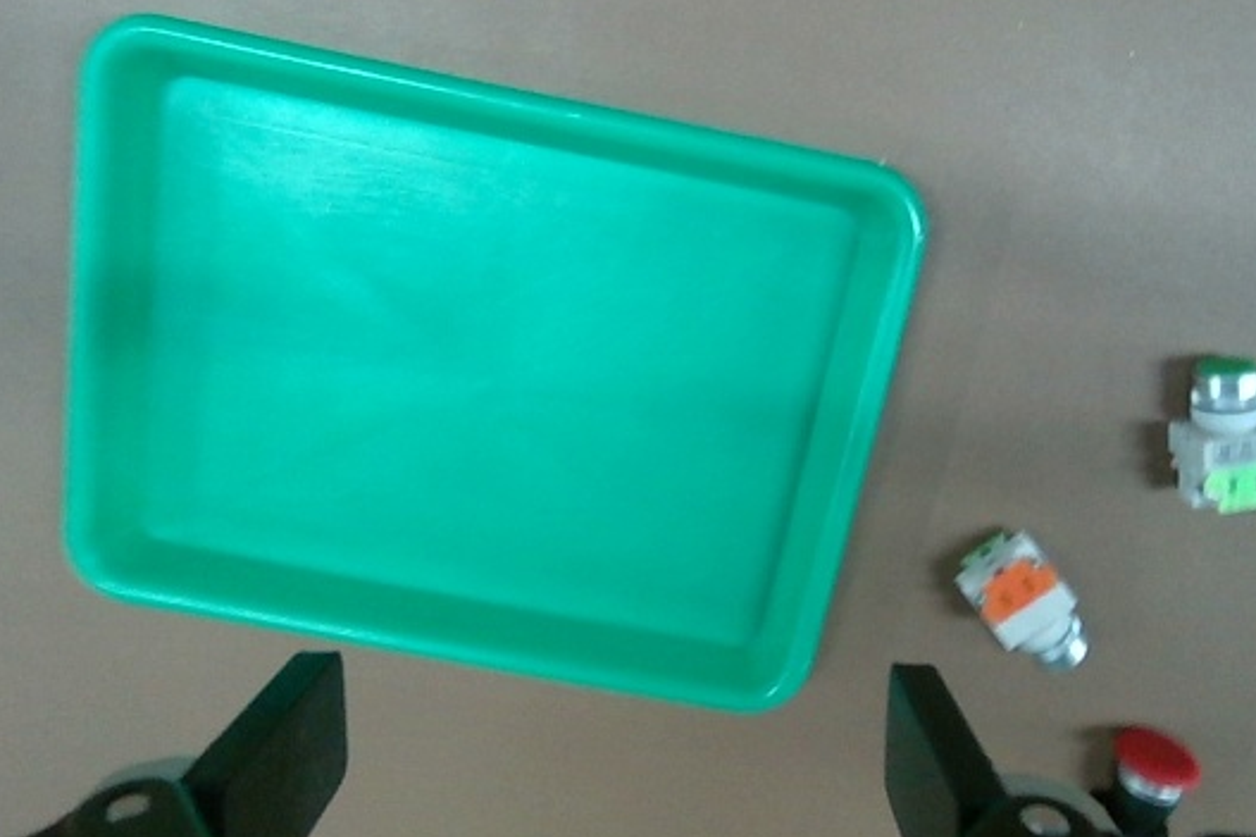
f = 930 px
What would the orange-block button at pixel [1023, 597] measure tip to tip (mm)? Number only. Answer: 67
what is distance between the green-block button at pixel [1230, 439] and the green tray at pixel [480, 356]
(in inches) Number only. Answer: 12.9
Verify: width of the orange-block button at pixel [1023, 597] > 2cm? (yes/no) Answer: yes
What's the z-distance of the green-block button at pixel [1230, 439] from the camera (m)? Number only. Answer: 0.394
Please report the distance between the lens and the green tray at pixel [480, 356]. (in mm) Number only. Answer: 407
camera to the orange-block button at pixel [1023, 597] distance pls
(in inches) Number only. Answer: 16.2
